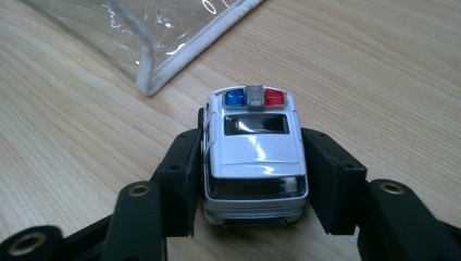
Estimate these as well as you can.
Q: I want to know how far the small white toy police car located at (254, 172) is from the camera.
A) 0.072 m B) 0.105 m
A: A) 0.072 m
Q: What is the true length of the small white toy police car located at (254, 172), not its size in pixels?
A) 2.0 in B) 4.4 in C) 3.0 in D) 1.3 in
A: A) 2.0 in
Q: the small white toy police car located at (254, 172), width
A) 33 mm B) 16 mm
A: A) 33 mm
